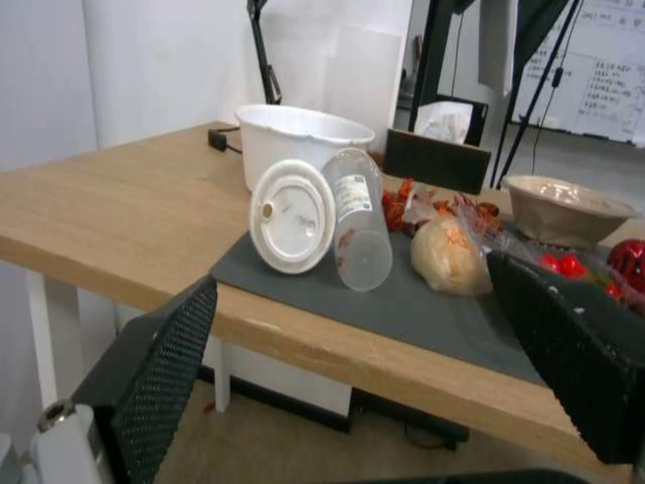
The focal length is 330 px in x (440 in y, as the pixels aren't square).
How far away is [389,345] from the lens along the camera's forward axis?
270 millimetres

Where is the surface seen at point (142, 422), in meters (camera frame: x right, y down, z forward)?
(-0.043, 0.031, 0.078)

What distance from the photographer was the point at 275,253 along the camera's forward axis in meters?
0.312

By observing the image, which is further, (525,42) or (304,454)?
(525,42)

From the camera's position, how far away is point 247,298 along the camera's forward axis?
0.958ft

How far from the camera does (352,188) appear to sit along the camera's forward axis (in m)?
0.349

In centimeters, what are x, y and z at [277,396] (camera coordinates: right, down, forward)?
(-15.4, 38.3, 113.1)

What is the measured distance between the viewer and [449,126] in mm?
726

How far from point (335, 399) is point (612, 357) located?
108.6 cm

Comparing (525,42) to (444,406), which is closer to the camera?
(444,406)

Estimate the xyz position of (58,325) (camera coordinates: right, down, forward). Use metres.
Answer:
(-0.376, 0.081, 0.459)

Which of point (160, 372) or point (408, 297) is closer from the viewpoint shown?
point (160, 372)

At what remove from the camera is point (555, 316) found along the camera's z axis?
0.082 metres

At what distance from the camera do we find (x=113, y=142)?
99.4cm

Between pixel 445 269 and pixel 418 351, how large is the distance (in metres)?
0.099

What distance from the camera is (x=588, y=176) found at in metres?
2.544

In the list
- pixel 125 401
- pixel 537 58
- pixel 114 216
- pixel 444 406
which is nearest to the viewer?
pixel 125 401

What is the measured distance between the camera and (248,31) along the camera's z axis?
32.32 inches

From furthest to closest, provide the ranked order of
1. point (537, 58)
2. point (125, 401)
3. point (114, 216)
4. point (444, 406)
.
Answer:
point (537, 58) → point (114, 216) → point (444, 406) → point (125, 401)

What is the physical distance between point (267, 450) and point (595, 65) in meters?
2.630

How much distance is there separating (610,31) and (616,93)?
11.98 inches

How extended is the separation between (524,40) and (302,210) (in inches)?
49.15

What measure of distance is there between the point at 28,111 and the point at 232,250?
795mm
